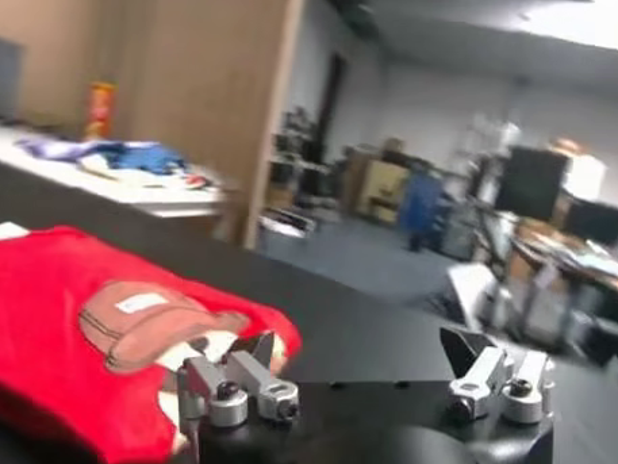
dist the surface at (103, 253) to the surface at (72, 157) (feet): 2.7
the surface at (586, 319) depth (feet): 11.2
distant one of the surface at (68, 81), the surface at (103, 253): surface at (68, 81)
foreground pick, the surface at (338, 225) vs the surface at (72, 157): surface at (72, 157)
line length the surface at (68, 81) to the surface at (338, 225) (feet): 15.3
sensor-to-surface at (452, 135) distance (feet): 23.6
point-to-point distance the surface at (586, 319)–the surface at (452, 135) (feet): 14.5
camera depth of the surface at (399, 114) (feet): 24.2
